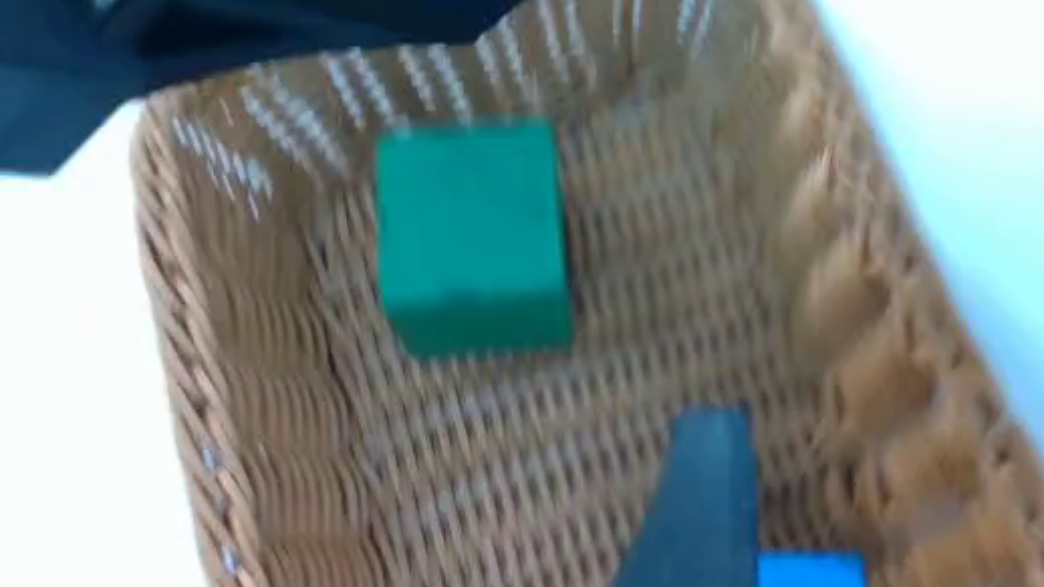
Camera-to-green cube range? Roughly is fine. 13in
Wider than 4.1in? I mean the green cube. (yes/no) No
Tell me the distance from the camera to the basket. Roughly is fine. 15in
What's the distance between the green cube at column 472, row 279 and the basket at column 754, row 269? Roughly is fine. 4in
